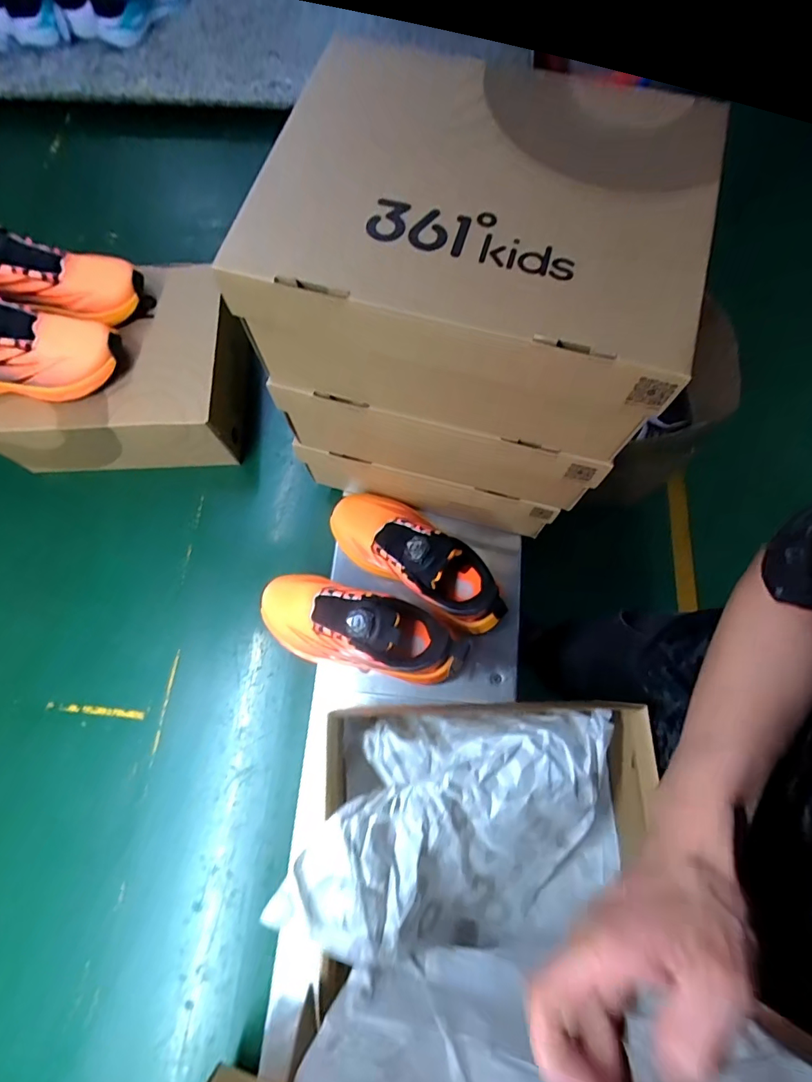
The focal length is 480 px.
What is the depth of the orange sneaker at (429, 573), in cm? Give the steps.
Edges: (334, 506), (506, 613)
True span parallel to the image plane ≈ 23.2 cm
Span in pixels = √((506 - 334)² + (613 - 506)²) = 203 px
Depth = focal length · true span / span in pixels = 480 · 23.2 / 203 = 54.9 cm
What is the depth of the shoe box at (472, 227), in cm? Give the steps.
Edges: (234, 221), (703, 302)
True span parallel to the image plane ≈ 37.4 cm
Span in pixels = √((703 - 234)² + (302 - 221)²) = 476 px
Depth = focal length · true span / span in pixels = 480 · 37.4 / 476 = 37.7 cm
